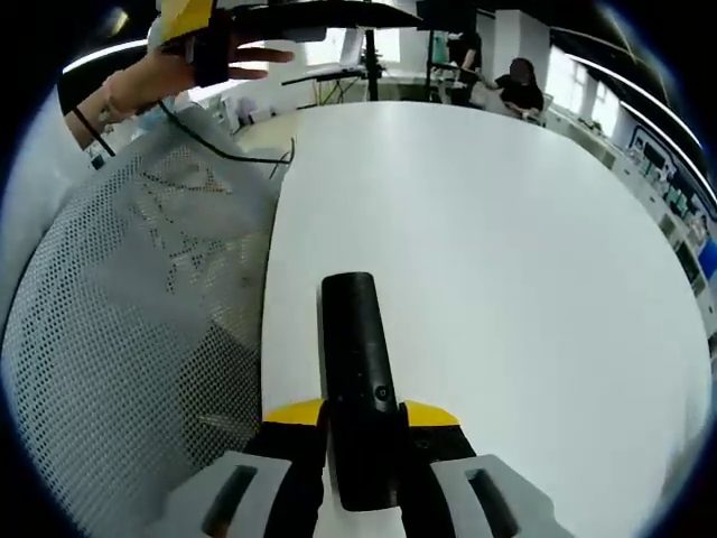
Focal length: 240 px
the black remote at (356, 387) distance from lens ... 115mm
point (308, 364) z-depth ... 145mm
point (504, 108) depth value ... 1175mm
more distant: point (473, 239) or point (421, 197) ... Point (421, 197)
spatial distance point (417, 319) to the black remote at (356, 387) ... 68mm
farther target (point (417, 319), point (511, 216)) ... Point (511, 216)
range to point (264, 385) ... 137mm
